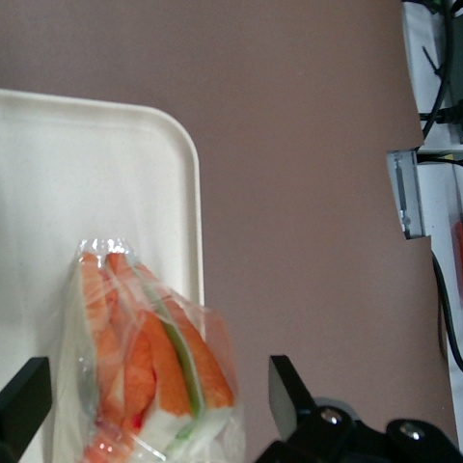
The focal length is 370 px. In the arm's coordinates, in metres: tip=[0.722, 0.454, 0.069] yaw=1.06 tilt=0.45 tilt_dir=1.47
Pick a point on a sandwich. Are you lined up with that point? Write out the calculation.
Sandwich: pixel (153, 367)
Spot straight below the gripper: (163, 359)
Error right in the picture: about -0.011 m
Error up in the picture: about 0.003 m
Picture right, in the arm's axes = (cos(yaw), sin(yaw)) = (cos(1.06), sin(1.06)) = (0.489, 0.872)
Picture up, in the arm's axes = (-sin(yaw), cos(yaw)) = (-0.872, 0.489)
Move = error right * picture right + error up * picture up = -0.011 * (0.489, 0.872) + 0.003 * (-0.872, 0.489) = (-0.008, -0.008) m
New position = tip + move = (0.722, 0.454) + (-0.008, -0.008) = (0.714, 0.446) m
Length of the move = sqrt((-0.008)^2 + (-0.008)^2) = 0.011 m
Lined up (within 0.02 m)? 0.011 < 0.02, so yes
